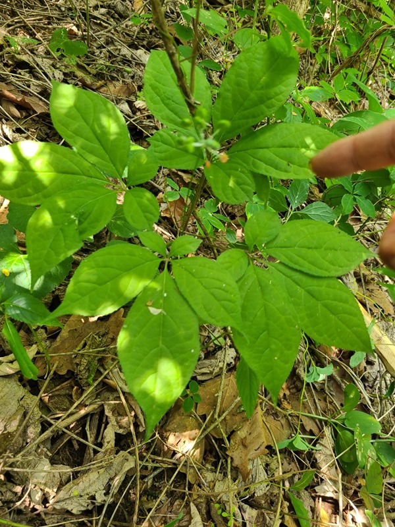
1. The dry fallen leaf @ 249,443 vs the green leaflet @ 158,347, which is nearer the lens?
The green leaflet
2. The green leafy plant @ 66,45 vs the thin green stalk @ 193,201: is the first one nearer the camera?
No
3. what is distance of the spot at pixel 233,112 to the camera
29.6 cm
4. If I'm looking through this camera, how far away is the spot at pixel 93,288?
25.5 cm
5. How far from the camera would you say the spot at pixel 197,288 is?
26.5 cm
